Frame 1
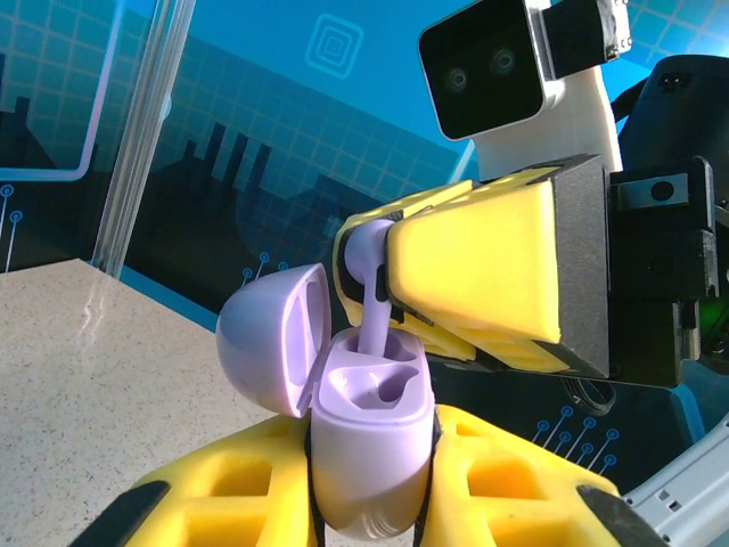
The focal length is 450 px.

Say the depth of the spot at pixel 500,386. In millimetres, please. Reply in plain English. About 684 mm.
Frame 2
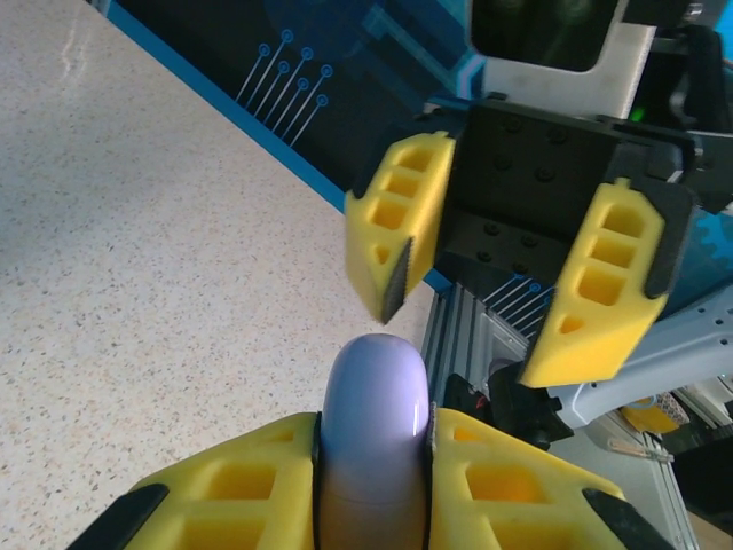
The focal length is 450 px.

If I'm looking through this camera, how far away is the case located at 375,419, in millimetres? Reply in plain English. I'd estimate 75 mm.
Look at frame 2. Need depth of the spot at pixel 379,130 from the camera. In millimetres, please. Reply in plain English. Depth: 680 mm.
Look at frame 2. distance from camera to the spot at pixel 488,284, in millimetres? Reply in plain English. The depth is 773 mm.
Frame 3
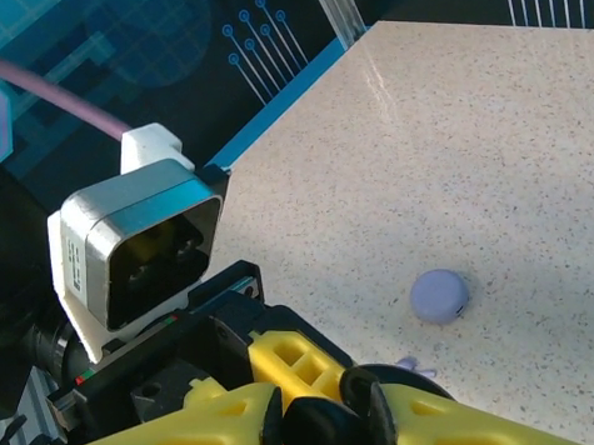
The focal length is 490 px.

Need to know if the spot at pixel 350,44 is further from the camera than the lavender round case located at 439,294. yes
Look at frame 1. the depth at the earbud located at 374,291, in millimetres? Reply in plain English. 90 mm or so.
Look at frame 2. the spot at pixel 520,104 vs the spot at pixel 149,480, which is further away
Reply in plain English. The spot at pixel 520,104 sits farther back.
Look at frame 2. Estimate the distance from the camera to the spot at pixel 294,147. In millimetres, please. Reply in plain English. Roughly 730 mm.
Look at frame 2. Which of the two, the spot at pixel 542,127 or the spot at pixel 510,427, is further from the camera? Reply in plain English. The spot at pixel 510,427.
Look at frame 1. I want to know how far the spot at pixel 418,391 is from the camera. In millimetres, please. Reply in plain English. It's 73 mm away.
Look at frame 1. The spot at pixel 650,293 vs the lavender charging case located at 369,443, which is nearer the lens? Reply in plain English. Closer: the lavender charging case located at 369,443
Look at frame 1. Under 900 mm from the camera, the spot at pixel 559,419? yes
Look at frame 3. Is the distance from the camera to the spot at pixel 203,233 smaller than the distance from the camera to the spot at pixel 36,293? yes
